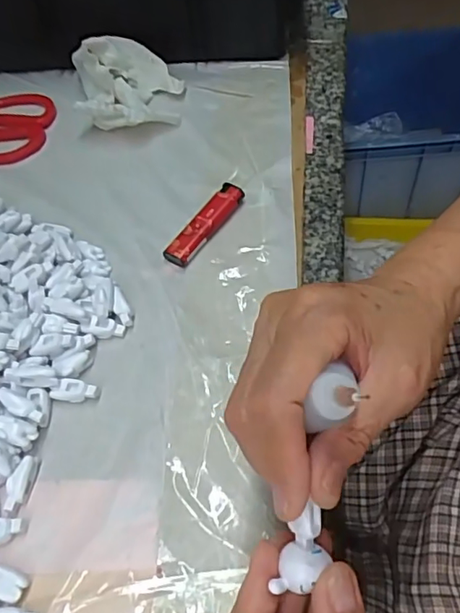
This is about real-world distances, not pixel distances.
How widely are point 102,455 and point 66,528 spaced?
4.1 centimetres

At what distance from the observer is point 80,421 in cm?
30.8

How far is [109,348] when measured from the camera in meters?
0.335

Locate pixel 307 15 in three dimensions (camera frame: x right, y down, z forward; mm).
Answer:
(83, -310, 565)

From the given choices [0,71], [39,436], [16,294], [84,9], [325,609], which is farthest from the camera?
[0,71]

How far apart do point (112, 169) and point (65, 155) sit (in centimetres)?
4.9

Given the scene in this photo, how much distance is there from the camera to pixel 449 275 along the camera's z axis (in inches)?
9.47

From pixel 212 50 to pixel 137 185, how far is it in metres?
0.179

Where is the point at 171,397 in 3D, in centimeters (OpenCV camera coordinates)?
(-3.4, 5.4, 30.7)

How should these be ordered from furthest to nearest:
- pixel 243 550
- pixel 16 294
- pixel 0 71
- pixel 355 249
1. pixel 355 249
2. pixel 0 71
3. pixel 16 294
4. pixel 243 550

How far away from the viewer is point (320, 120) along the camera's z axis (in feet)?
1.501

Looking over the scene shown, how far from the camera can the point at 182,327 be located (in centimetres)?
33.2

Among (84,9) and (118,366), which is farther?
(84,9)

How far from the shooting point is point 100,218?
400 mm

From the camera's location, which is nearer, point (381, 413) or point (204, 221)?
point (381, 413)

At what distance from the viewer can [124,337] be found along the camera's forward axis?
33.7 cm

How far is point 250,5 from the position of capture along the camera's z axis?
1.539 feet

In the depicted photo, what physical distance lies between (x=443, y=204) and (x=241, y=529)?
1153 mm

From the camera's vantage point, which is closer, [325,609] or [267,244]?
[325,609]

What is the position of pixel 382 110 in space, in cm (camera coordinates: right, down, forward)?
(46.3, -59.6, 158.2)

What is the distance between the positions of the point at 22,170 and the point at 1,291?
5.69 inches

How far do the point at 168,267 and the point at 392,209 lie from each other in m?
1.001

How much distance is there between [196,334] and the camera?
328mm
